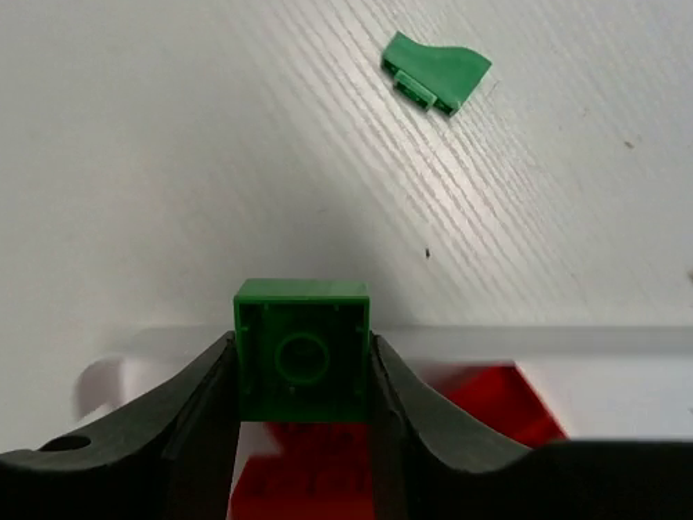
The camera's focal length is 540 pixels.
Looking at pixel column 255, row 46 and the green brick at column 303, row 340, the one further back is pixel column 255, row 46.
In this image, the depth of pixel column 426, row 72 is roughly 7 inches.
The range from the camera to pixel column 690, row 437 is 8 inches.
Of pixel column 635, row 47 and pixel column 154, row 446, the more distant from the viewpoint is pixel column 635, row 47.
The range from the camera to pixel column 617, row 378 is 8 inches.
